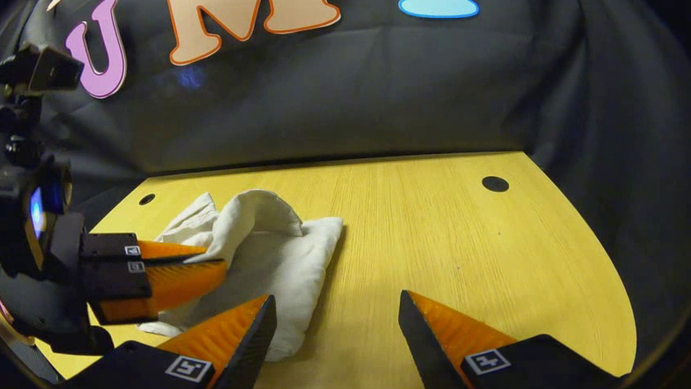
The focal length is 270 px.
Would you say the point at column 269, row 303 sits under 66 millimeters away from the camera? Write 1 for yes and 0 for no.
0
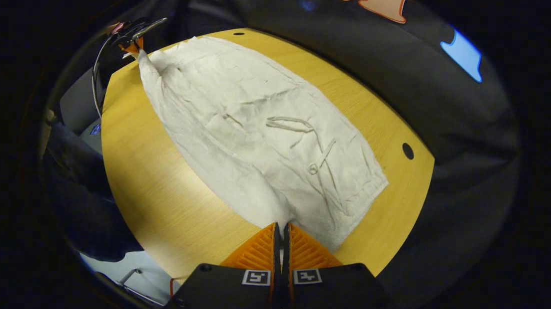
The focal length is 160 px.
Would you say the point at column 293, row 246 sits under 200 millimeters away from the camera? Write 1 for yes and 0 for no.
1
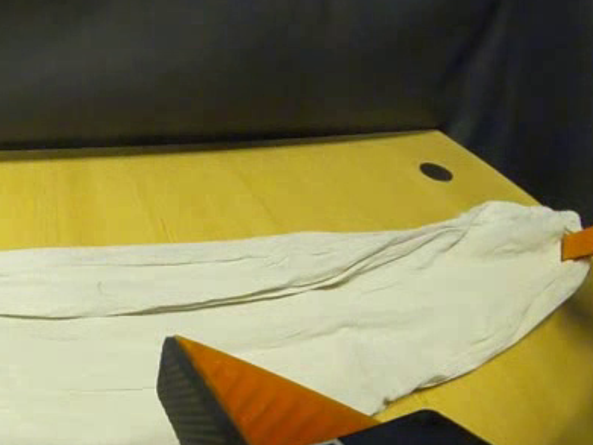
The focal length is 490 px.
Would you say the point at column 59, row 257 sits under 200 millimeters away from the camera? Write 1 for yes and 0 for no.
0
